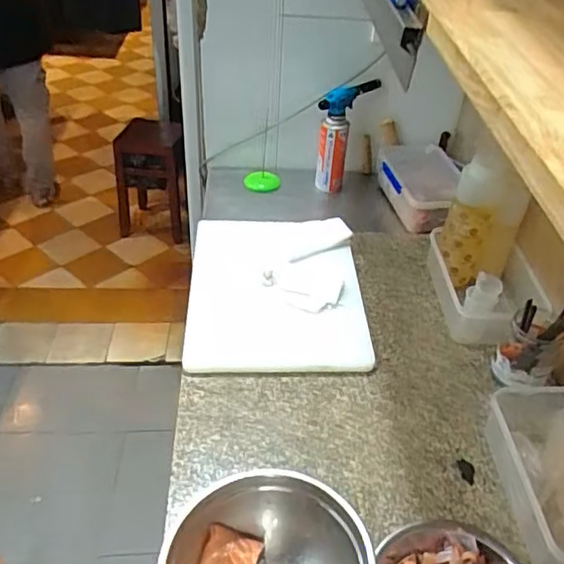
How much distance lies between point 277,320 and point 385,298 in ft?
0.705

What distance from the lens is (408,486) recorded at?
2.527ft

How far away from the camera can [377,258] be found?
3.980 feet

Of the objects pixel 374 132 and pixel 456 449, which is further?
pixel 374 132

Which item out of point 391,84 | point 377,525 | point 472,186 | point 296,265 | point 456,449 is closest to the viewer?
point 377,525

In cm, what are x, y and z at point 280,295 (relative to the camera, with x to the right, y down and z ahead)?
(-0.1, 2.5, 104.1)

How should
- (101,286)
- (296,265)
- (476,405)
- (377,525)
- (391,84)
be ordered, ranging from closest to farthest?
(377,525) → (476,405) → (296,265) → (391,84) → (101,286)

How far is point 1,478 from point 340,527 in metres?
1.600

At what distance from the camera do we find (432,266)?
1147 mm

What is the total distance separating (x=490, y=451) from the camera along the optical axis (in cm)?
82.6

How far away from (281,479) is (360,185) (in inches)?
39.02

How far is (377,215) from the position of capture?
4.732 feet

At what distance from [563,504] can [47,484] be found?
162.1 centimetres

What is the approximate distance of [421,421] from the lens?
2.807ft

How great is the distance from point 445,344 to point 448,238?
0.197m

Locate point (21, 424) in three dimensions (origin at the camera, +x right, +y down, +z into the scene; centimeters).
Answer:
(-90.9, 50.0, 207.5)

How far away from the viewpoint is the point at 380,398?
896 millimetres

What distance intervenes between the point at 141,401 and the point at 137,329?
0.342m

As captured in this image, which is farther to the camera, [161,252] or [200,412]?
[161,252]

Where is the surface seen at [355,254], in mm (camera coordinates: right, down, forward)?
(154, -56, 1212)

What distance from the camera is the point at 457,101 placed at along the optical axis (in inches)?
52.05

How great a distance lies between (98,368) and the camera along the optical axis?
2261 mm

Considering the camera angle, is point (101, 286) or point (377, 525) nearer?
point (377, 525)
